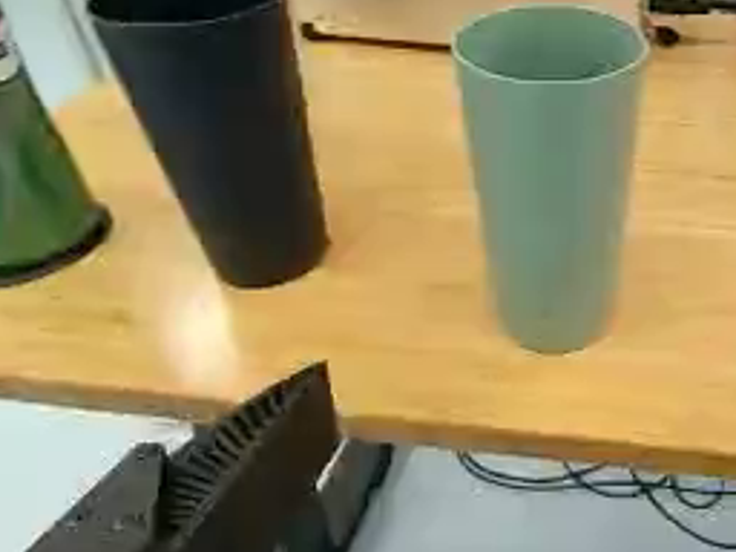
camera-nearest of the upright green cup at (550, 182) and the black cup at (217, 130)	The upright green cup.
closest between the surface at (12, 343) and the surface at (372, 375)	The surface at (372, 375).
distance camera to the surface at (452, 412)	14.0 inches.
